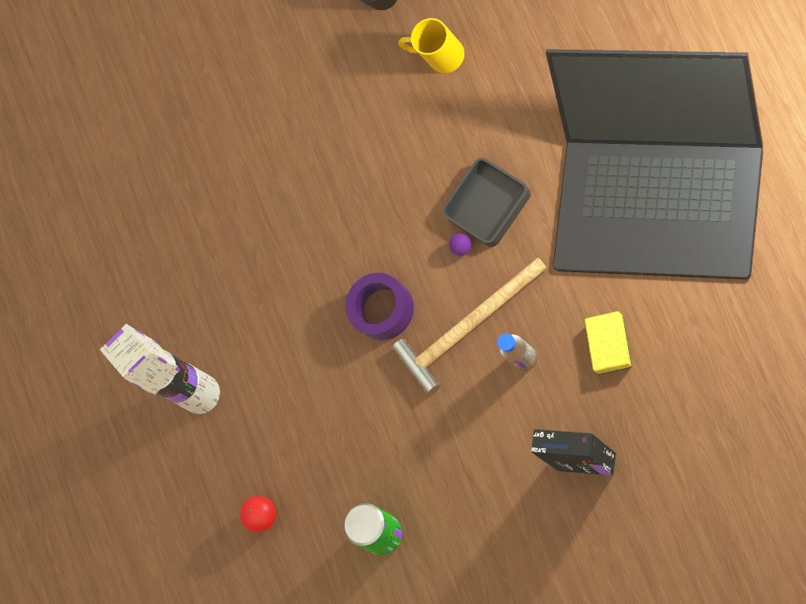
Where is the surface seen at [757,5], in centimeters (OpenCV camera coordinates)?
(62.4, -52.3, 487.5)

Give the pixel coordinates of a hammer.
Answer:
(462, 328)

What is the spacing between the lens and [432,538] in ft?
15.81

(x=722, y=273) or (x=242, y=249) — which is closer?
(x=722, y=273)

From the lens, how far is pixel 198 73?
5186mm

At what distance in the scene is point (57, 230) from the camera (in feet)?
17.05

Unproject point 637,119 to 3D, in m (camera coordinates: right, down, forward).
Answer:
(0.409, -0.317, 4.822)

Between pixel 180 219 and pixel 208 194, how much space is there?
0.07 metres

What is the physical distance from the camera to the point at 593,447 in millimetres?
4614

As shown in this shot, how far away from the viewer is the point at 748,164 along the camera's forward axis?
479.5 centimetres

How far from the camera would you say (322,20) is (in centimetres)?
513.3

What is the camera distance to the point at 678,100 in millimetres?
4761

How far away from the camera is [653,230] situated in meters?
4.82

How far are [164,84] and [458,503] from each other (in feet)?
3.31

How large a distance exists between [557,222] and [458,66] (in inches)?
14.17

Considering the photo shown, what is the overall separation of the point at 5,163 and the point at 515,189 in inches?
40.01

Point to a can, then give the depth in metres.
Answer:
(372, 528), 4.739 metres
